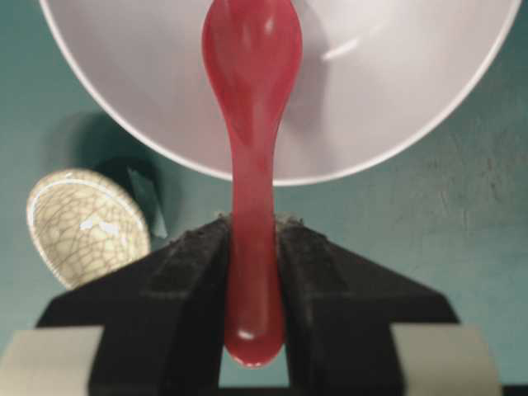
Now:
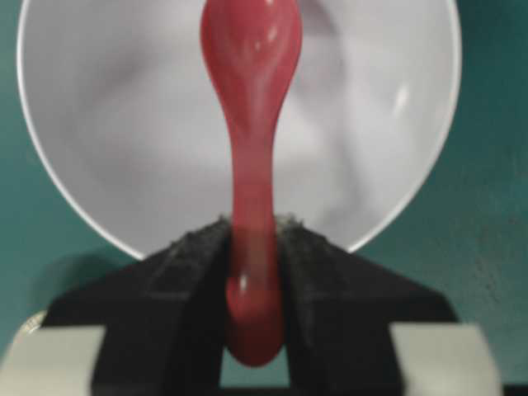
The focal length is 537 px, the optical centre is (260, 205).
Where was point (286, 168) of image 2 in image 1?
[313, 54]
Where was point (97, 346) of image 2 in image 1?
on the gripper
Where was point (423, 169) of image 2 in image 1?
[459, 94]
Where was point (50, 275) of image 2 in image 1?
[62, 131]
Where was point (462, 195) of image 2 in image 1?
[489, 95]
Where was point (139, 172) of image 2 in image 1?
[157, 48]
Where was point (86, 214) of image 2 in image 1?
[105, 102]
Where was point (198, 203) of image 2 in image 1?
hidden
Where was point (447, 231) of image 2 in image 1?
[465, 129]
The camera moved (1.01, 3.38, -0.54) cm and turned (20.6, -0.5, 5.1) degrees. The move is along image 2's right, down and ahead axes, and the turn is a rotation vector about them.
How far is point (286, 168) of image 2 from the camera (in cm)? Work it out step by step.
Same point in image 1: (313, 54)
Lens distortion: small
With the camera's turn undone = (313, 54) rotated by (-20.6, 0.5, -5.1) degrees = (311, 247)
Disparity in y = 247 - 168 = 79 px
Pixels from centre = 247 - 205 = 42 px
Depth = (focal length * move down - pixels from centre * move ahead) / disparity = (537 * 3.38 - 42 * (-0.54)) / 79 = (1815.06 - (-22.68)) / 79 = 1837.74 / 79 = 23.3 cm
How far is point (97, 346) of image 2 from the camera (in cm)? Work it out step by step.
Same point in image 1: it moves with the camera, so can't triangulate
Depth: about 7.2 cm
